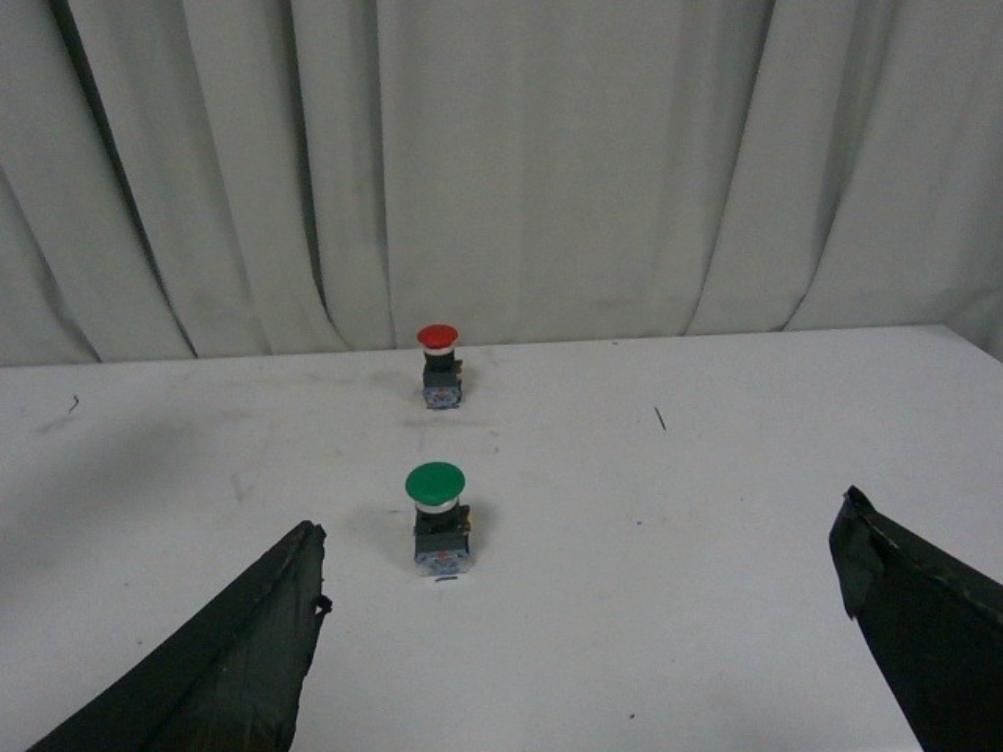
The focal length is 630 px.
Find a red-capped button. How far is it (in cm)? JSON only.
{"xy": [436, 336], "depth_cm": 58.0}
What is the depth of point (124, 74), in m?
0.525
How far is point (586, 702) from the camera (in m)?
0.347
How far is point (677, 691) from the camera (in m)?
0.351
